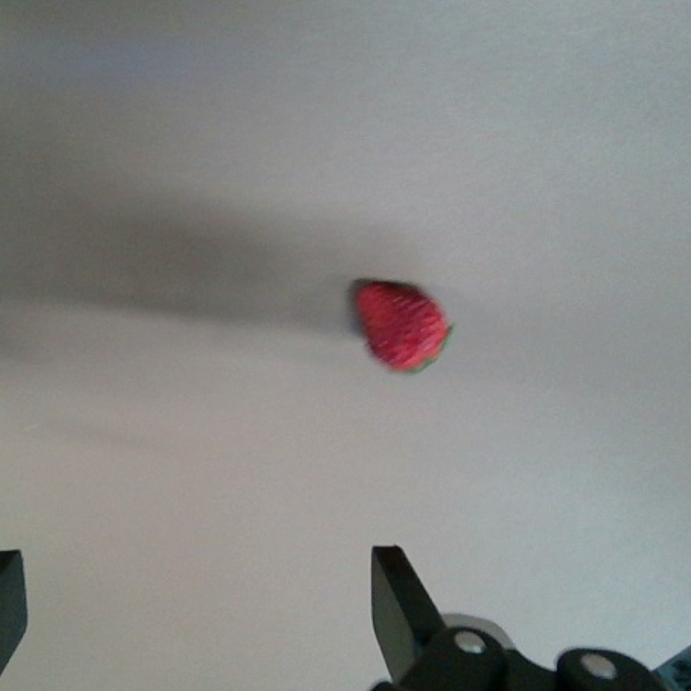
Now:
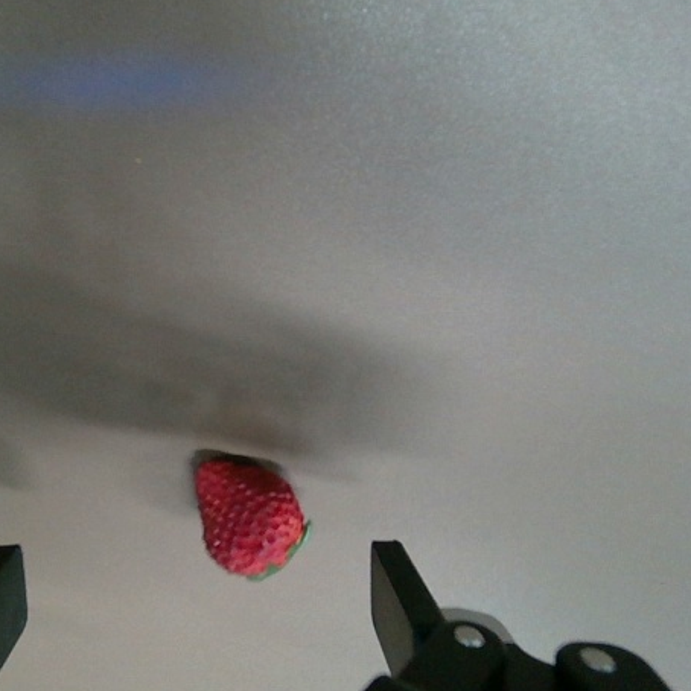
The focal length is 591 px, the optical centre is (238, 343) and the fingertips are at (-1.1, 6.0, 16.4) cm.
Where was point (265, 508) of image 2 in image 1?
[418, 313]
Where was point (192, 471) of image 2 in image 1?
[352, 296]
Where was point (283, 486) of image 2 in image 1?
[428, 297]
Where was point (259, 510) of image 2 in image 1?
[413, 314]
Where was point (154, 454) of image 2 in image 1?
[320, 287]
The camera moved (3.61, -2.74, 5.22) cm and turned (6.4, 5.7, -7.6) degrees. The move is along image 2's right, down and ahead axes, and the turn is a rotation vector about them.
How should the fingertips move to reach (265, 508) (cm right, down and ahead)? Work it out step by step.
Same point in image 1: (418, 313)
Lens distortion: small
Corrected for the turn = (418, 313) rotated by (-6.4, -5.7, 7.6) degrees = (354, 399)
Shift in y = 399 - 508 = -109 px
Pixels from centre = 399 - 343 = 56 px
Depth = (focal length * move down - pixels from centre * move ahead) / shift = (591 * (-2.74) - 56 * 5.22) / (-109) = (-1619.34 - 292.32) / (-109) = -1911.66 / (-109) = 17.5 cm
Right of the camera = (x - centre x) * depth / focal length = (265 - 238) * 17.5 / 591 = 0.8 cm
Down from the camera = (y - centre y) * depth / focal length = (508 - 343) * 17.5 / 591 = 4.9 cm
From the fingertips = (right, down, depth) - fingertips = (0.8, 4.9, 17.5) - (-1.1, 6.0, 16.4) = (1.9, -1.1, 1.1) cm
Is that point where the fingertips would close? maybe
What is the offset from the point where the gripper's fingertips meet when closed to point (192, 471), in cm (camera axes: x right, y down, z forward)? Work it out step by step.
Same point in image 1: (352, 296)
Lens distortion: small
Corrected for the turn = (352, 296) rotated by (-6.4, -5.7, 7.6) degrees = (293, 374)
Shift in x = 293 - 192 = 101 px
Pixels from centre = 293 - 238 = 55 px
Depth = (focal length * move right - pixels from centre * move ahead) / shift = (591 * 3.61 - 55 * 5.22) / 101 = (2133.51 - 287.1) / 101 = 1846.41 / 101 = 18.3 cm
Right of the camera = (x - centre x) * depth / focal length = (192 - 238) * 18.3 / 591 = -1.4 cm
Down from the camera = (y - centre y) * depth / focal length = (471 - 343) * 18.3 / 591 = 4.0 cm
From the fingertips = (right, down, depth) - fingertips = (-1.4, 4.0, 18.3) - (-1.1, 6.0, 16.4) = (-0.3, -2.0, 1.9) cm
Is that point where the fingertips would close? no
